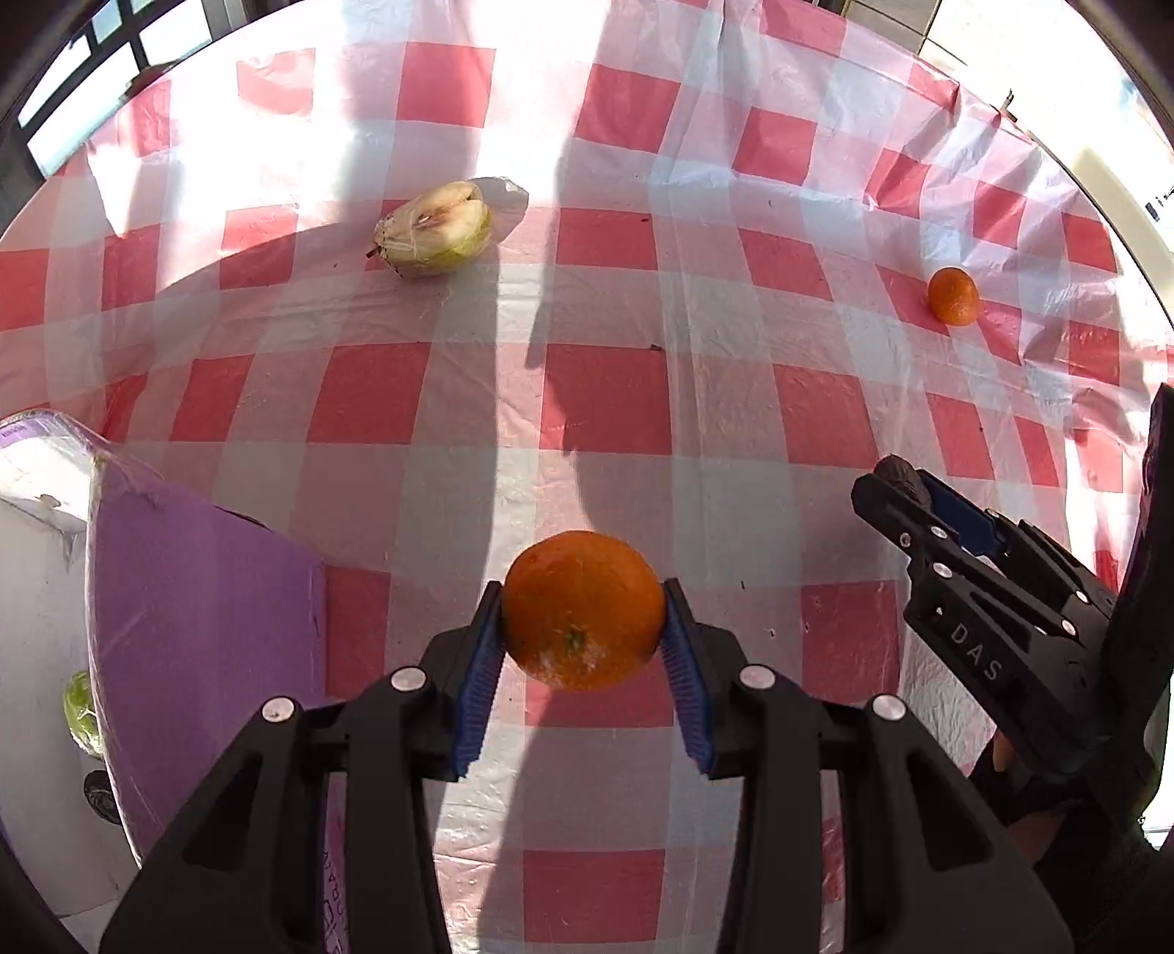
1. Looking at the picture, what's the actual width of the orange at pixel 580,597?
4 centimetres.
